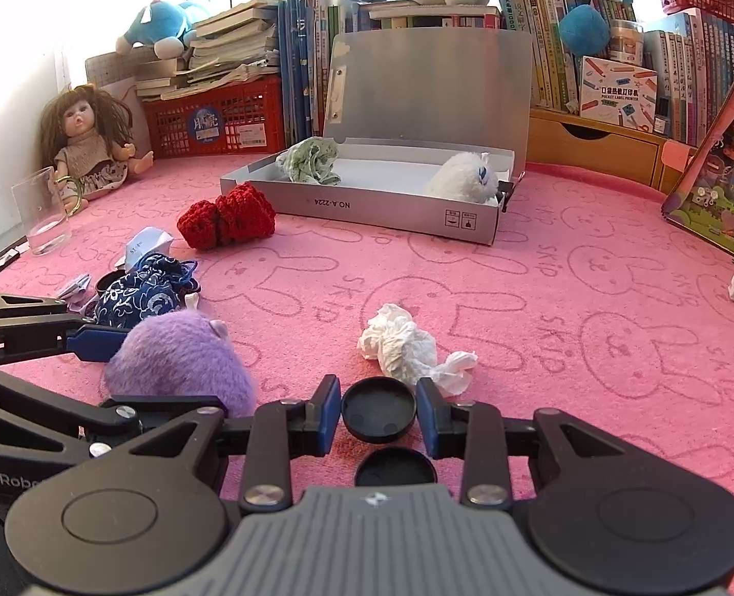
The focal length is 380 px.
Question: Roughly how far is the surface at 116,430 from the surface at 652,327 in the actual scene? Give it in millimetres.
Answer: Roughly 304 mm.

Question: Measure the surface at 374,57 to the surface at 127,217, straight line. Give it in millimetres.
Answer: Roughly 434 mm.

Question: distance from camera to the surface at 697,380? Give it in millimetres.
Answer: Roughly 168 mm.

